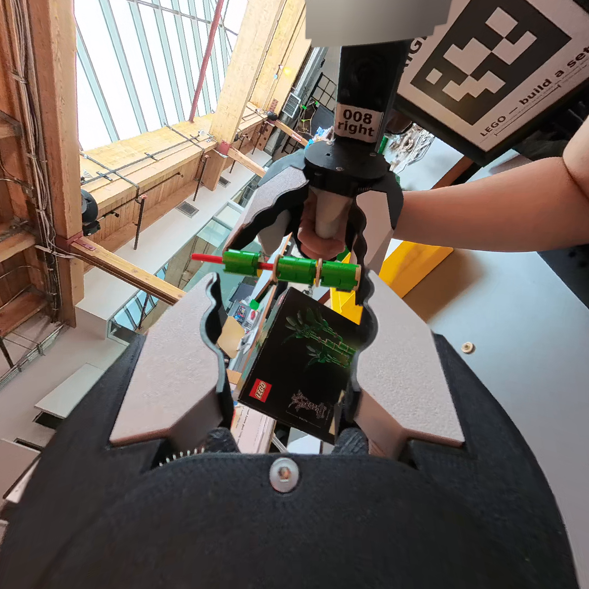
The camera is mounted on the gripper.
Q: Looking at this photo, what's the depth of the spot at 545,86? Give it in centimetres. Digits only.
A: 42.0
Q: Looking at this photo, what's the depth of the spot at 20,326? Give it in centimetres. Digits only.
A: 376.2
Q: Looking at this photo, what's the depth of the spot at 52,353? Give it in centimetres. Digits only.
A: 384.0
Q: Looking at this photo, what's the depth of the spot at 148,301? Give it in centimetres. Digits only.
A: 465.5
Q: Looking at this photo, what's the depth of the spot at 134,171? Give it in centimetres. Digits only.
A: 427.7
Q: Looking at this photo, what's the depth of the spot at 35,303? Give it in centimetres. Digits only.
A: 358.8
